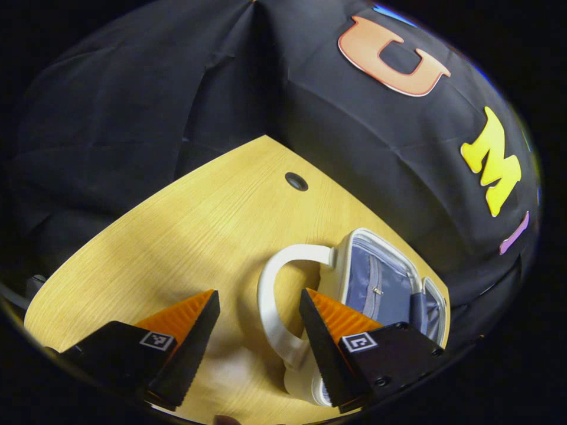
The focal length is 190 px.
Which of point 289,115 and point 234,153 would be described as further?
point 289,115

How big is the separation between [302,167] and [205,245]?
13.02 inches

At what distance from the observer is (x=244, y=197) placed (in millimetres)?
263

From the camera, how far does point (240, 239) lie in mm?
211

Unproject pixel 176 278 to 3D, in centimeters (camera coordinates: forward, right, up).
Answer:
(13.9, -9.4, -6.7)

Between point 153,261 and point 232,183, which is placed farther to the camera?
point 232,183

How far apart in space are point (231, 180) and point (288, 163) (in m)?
0.184

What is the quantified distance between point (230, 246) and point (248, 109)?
422 mm

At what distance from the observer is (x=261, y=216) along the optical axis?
0.839 ft

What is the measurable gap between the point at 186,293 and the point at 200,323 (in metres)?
0.064

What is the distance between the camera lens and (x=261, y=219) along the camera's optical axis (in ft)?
0.824

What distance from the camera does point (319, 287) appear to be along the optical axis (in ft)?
0.619

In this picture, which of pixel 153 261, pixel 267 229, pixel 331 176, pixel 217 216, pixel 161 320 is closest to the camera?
pixel 161 320

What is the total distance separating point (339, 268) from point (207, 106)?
0.516m

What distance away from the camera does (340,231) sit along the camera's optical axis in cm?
34.4

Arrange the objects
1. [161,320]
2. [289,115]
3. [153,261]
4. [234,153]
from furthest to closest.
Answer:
[289,115] > [234,153] > [153,261] > [161,320]

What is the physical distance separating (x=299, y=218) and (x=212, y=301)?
0.688 feet

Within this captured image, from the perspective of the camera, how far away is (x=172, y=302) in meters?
0.122

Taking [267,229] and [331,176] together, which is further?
[331,176]

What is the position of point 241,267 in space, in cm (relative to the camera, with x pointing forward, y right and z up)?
(18.6, -4.3, -6.5)

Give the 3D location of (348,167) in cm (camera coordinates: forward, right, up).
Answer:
(45.5, 16.8, 13.1)

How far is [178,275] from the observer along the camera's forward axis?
0.464 ft

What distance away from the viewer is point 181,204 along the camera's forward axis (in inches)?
7.60
